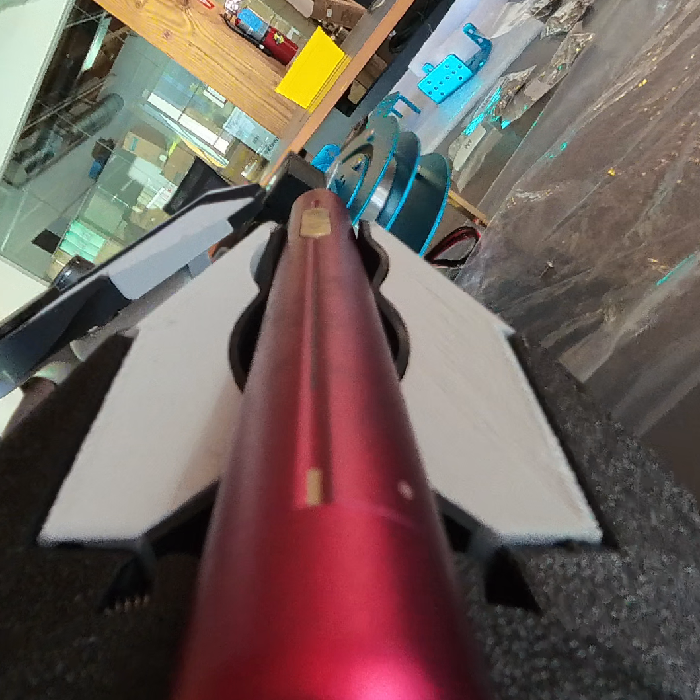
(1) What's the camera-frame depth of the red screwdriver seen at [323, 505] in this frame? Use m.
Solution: 0.052
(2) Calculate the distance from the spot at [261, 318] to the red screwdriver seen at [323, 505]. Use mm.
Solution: 57
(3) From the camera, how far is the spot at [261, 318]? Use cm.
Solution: 10.3
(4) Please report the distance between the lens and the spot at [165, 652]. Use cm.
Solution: 5.3
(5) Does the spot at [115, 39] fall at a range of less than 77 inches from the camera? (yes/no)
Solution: No
